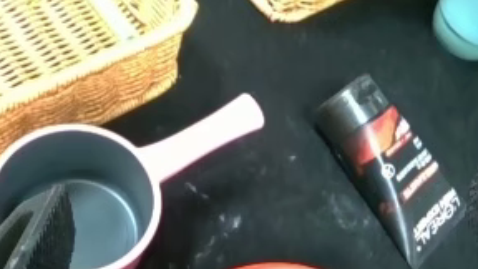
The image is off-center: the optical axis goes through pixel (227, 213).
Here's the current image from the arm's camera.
What is the camera-relative position of the pink saucepan, in centimeters, with the axes x right, y up, z backward?
(-8.5, 3.3, -31.0)

Find the black tube in the camera frame (x right, y up, z backward) and report its coordinates in centimeters.
(10.4, 3.9, -35.7)

